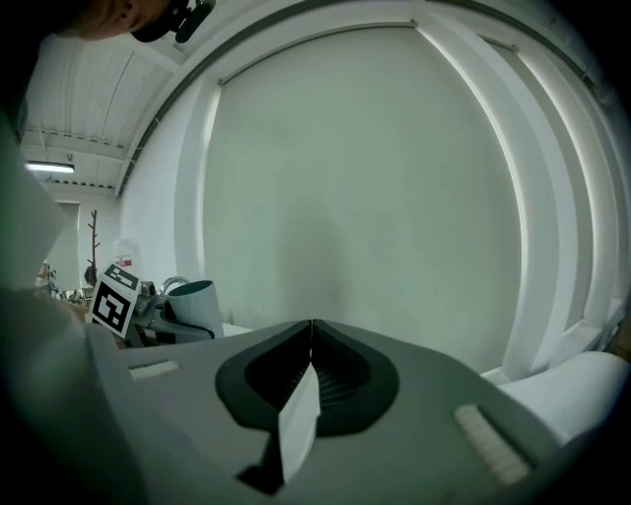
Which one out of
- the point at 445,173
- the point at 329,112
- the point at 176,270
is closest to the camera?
the point at 445,173

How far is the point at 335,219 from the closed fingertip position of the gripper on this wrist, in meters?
0.453

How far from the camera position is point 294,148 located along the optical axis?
56.8 cm

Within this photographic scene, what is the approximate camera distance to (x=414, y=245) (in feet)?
1.452

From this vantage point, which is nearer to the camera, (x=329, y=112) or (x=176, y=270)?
(x=329, y=112)

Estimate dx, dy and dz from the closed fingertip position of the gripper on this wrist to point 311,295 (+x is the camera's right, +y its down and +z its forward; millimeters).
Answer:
(-8, 124, 454)

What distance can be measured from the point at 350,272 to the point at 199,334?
17.87 inches

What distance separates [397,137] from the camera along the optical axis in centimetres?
43.9

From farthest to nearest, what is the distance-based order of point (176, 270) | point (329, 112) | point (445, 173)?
1. point (176, 270)
2. point (329, 112)
3. point (445, 173)

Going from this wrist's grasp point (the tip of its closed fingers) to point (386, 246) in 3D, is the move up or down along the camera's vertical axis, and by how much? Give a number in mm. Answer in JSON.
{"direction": "up", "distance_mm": 65}

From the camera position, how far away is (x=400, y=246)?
0.457 m

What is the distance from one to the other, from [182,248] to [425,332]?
1.218 metres

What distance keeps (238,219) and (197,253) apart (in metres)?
0.373

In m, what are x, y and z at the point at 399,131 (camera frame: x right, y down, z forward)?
(0.323, -0.449, 0.435)

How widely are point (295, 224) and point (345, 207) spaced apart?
0.201 metres

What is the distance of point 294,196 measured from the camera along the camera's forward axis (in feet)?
1.870

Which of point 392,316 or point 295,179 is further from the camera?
point 295,179

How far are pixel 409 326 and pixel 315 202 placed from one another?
57.5 centimetres

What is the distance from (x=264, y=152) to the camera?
61.5cm

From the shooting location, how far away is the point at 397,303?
0.463m

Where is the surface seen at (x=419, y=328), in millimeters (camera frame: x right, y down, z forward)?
(377, 286, 436)

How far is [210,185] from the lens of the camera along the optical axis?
0.740m

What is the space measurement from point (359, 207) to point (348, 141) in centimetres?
27.4

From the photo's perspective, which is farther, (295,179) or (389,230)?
(295,179)

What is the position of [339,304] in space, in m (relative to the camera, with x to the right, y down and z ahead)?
(0.091, 0.202, 0.527)

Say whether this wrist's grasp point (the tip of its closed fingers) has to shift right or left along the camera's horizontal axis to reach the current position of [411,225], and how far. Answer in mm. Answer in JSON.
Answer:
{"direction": "right", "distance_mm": 329}

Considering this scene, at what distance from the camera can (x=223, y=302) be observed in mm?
720
